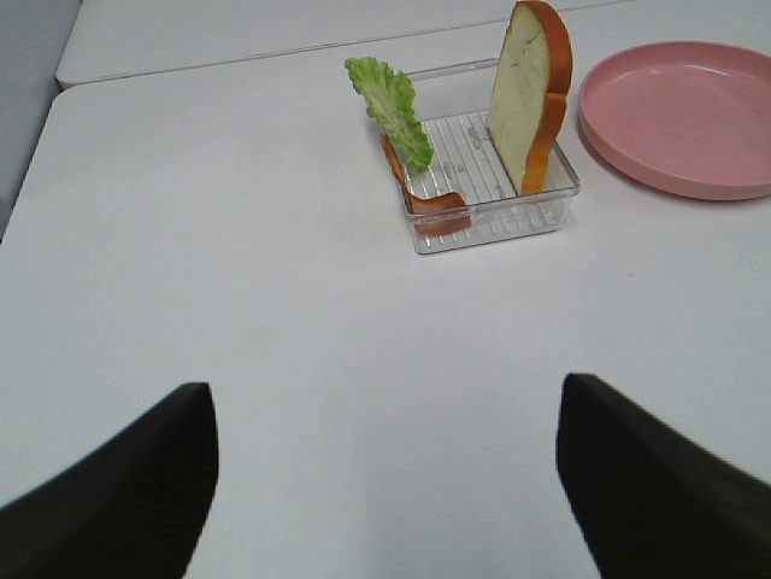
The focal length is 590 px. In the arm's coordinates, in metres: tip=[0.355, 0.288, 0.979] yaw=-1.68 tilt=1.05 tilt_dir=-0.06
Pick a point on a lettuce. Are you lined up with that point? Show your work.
Lettuce: pixel (392, 109)
Spot straight below the gripper: below the picture
Offset right in the picture: about -0.003 m
Offset up in the picture: about 0.392 m
Picture right, in the arm's axes = (cos(yaw), sin(yaw)) = (cos(-1.68), sin(-1.68)) = (-0.109, -0.994)
Picture up, in the arm's axes = (-sin(yaw), cos(yaw)) = (0.994, -0.109)
Move = offset right * picture right + offset up * picture up = -0.003 * (-0.109, -0.994) + 0.392 * (0.994, -0.109) = (0.390, -0.040) m
New position = tip + move = (0.355, 0.288) + (0.390, -0.040) = (0.745, 0.248) m
Distance to move = sqrt(0.390^2 + (-0.040)^2) = 0.392 m
Lined up (within 0.02 m)? 0.392 >= 0.02, so no
